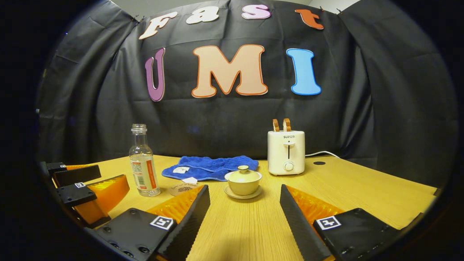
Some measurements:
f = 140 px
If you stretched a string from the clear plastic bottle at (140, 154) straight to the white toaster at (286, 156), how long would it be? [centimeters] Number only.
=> 43
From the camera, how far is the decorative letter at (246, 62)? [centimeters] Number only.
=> 65
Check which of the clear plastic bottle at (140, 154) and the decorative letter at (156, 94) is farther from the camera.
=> decorative letter
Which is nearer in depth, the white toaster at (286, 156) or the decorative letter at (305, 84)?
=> white toaster
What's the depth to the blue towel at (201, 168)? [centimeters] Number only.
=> 49
